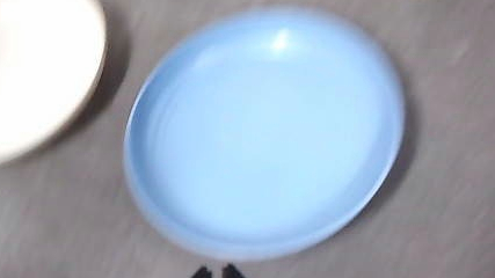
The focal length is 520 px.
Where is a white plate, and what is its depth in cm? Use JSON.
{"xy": [11, 70], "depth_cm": 49.5}
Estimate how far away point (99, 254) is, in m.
0.394
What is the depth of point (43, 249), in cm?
40.9
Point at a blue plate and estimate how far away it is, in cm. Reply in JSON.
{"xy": [266, 130], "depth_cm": 39.2}
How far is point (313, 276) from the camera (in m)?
0.342
